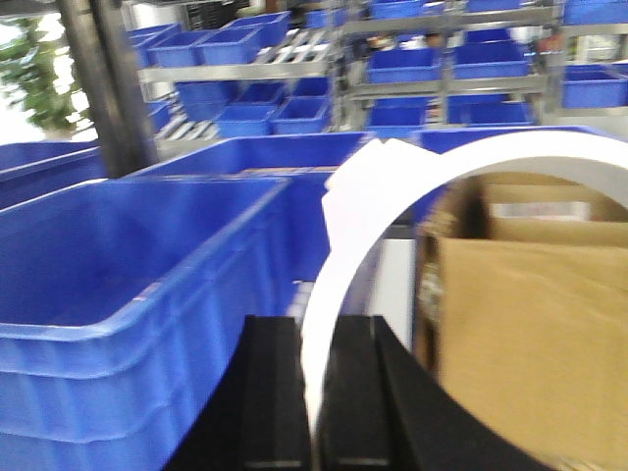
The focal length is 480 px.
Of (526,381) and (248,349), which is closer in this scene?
(248,349)

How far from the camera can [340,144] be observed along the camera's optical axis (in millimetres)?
1099

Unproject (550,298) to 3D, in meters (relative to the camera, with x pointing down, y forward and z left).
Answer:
(0.053, 0.327, -0.158)

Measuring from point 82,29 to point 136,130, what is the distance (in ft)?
0.66

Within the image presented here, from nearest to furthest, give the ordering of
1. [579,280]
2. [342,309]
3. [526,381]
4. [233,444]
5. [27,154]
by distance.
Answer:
[233,444] → [342,309] → [579,280] → [526,381] → [27,154]

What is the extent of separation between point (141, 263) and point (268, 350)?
69.4 cm

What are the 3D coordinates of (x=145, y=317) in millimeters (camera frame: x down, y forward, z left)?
(64, 319, 109)

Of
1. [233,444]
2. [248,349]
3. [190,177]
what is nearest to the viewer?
[233,444]

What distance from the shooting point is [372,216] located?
0.10 meters

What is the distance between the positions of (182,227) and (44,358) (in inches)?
16.67

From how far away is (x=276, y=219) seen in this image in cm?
60.3

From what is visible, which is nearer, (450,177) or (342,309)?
(450,177)

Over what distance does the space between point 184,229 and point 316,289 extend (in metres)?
0.63

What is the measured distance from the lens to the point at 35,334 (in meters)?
0.29

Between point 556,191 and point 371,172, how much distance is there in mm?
508

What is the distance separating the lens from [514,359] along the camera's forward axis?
345mm

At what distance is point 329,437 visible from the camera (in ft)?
0.26

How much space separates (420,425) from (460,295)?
28.6cm

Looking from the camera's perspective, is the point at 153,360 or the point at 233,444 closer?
the point at 233,444

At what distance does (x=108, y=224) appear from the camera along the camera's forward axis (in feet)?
2.37

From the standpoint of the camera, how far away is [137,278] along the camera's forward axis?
2.453ft

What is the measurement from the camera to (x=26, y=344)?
29.1cm

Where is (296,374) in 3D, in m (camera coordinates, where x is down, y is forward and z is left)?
(0.029, 0.091, 0.003)
